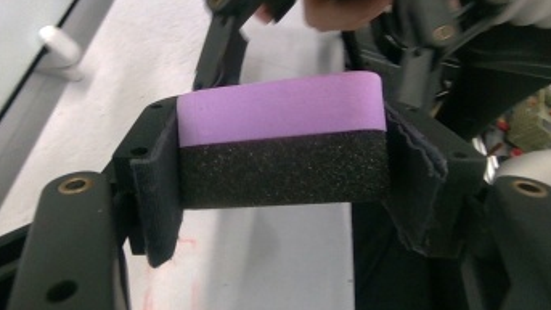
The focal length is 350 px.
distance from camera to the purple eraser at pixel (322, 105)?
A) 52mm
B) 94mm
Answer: B) 94mm
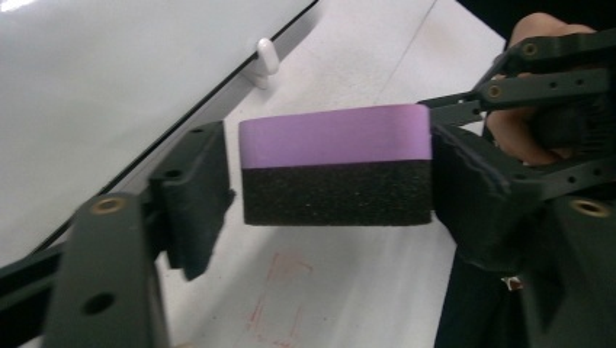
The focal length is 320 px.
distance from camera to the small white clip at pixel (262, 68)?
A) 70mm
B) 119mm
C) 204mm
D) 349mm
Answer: C) 204mm
